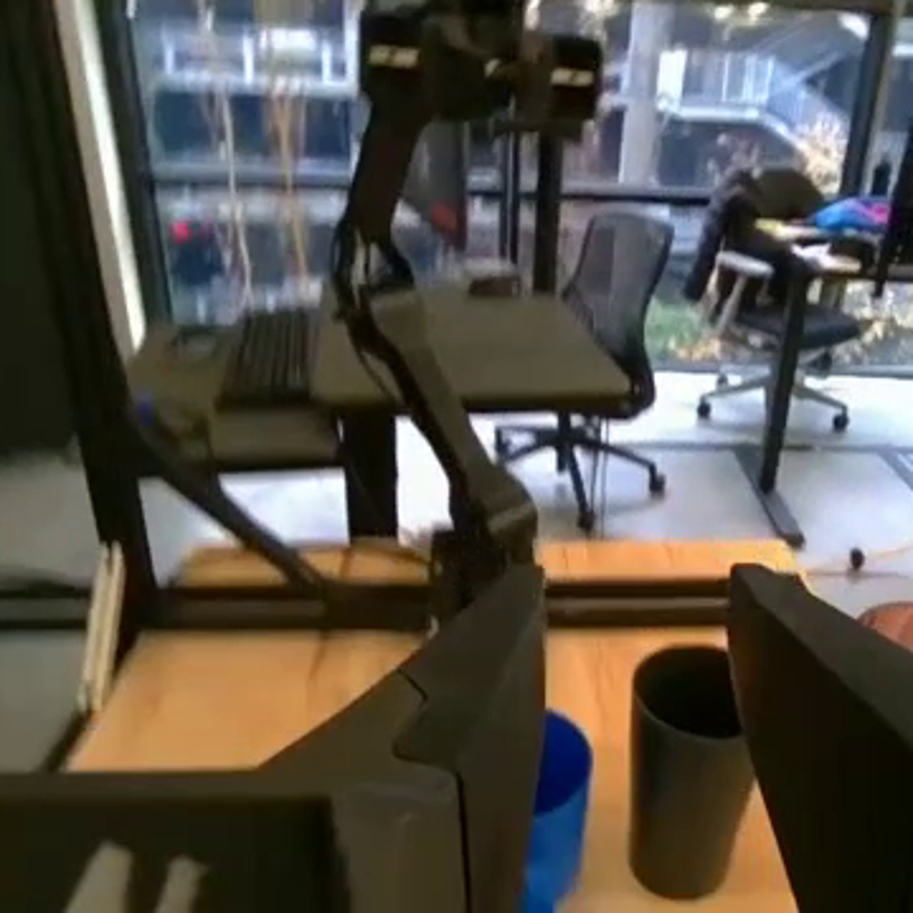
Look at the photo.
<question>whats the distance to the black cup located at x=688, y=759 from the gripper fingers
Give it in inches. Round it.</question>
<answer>13 inches</answer>
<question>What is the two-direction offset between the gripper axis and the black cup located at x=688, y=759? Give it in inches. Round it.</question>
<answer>2 inches to the right / 9 inches down</answer>
